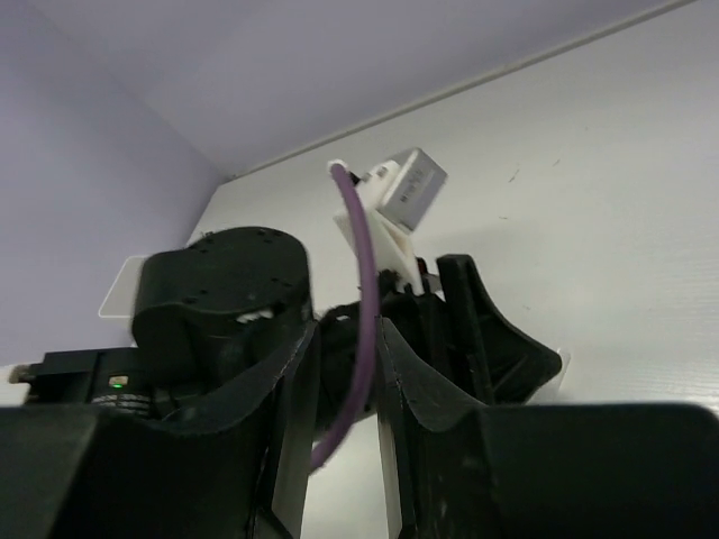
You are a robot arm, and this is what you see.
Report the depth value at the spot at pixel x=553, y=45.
Maybe 557 millimeters.
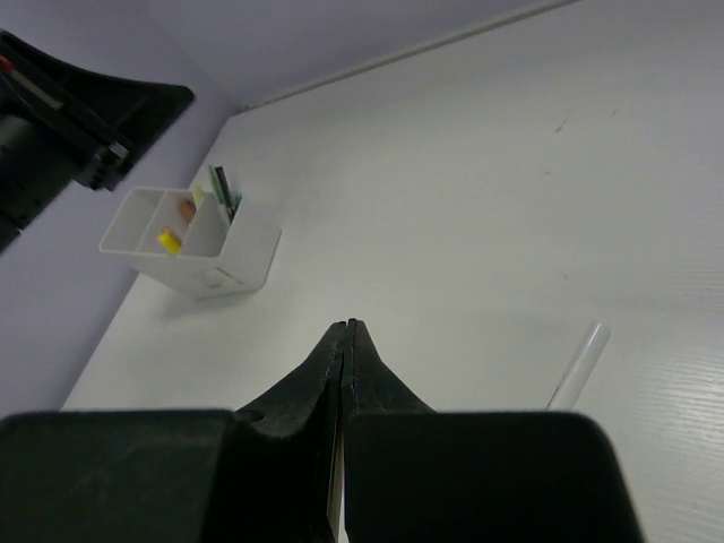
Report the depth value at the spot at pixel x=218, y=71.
Maybe 833 millimeters.
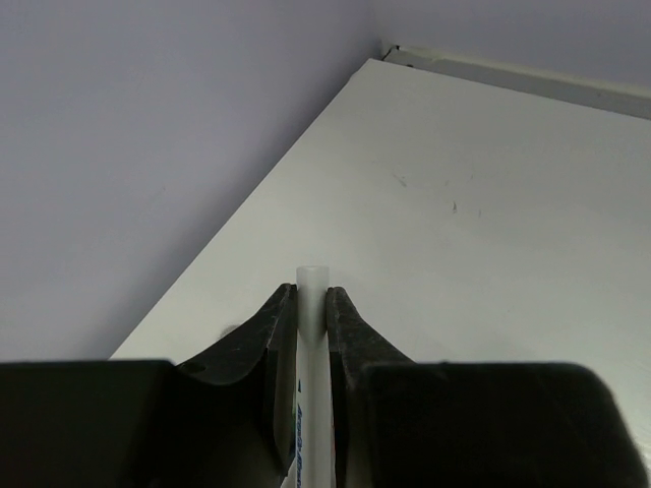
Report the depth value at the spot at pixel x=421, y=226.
Maybe 314 millimeters.
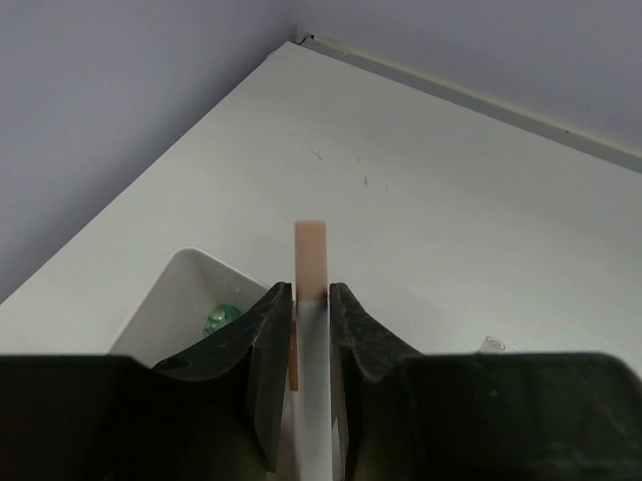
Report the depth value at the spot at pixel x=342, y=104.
Maybe 395 millimeters.
